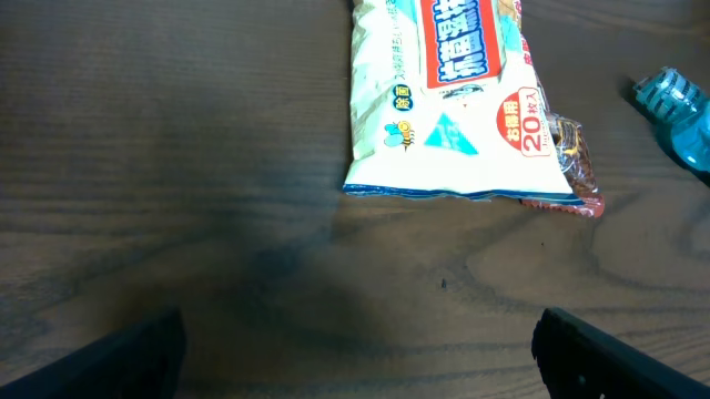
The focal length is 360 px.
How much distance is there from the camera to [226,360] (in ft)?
0.49

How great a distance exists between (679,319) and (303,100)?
0.905ft

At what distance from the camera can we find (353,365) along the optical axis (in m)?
0.16

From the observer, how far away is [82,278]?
148mm

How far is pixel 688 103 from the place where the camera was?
282 mm

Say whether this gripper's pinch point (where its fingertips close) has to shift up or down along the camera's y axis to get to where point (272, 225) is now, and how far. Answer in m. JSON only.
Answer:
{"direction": "up", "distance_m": 0.021}

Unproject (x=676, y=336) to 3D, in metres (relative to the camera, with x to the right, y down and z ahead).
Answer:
(0.199, 0.085, 0.223)

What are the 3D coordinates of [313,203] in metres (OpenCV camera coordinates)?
(-0.023, 0.002, 0.190)

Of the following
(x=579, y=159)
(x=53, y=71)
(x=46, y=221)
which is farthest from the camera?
(x=579, y=159)

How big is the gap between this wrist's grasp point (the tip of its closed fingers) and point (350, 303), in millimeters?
82

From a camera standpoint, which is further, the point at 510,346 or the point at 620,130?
the point at 620,130

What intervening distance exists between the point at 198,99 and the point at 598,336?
0.661 feet

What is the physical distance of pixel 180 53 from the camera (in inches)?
8.06

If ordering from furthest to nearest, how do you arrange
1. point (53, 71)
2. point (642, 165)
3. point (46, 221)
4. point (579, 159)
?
point (642, 165)
point (579, 159)
point (53, 71)
point (46, 221)

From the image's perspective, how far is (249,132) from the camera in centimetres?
19.6

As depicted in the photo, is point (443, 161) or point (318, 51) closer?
point (443, 161)

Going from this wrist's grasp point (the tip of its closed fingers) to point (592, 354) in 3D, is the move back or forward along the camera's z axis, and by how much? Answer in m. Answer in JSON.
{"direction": "back", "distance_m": 0.023}

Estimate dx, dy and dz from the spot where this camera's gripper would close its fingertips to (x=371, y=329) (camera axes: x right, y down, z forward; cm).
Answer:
(0.8, 2.8, 7.8)

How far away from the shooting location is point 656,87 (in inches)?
11.51

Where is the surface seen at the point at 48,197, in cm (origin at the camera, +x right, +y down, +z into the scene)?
(-13.6, -0.1, 15.6)

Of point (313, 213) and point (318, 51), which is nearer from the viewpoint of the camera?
point (313, 213)

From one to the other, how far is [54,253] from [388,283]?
0.15 m

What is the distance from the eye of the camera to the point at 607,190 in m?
0.26

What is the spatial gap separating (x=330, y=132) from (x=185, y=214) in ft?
0.29

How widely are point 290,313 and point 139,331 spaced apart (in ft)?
0.30

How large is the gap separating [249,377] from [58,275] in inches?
3.49

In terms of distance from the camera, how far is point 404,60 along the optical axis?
213 mm
